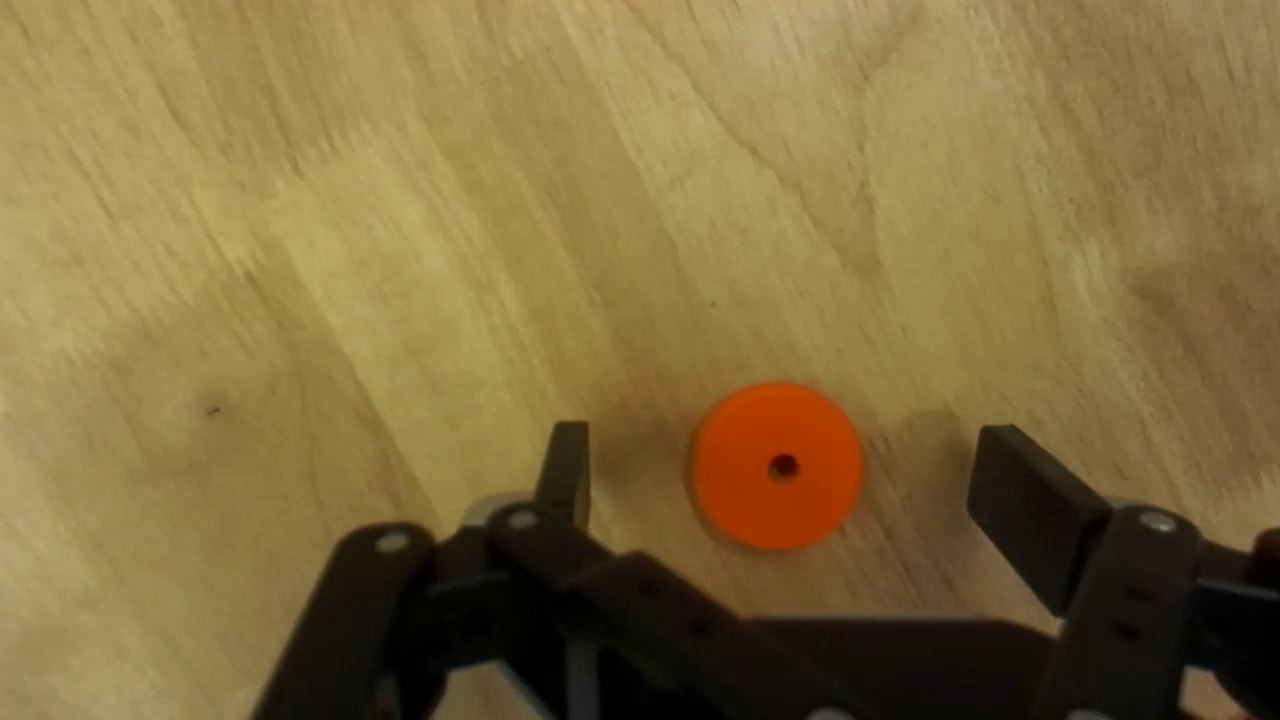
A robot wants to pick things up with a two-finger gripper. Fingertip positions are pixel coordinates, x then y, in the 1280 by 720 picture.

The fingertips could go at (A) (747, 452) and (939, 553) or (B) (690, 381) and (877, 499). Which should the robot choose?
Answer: B

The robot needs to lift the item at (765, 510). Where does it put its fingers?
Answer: [[667, 540], [879, 379]]

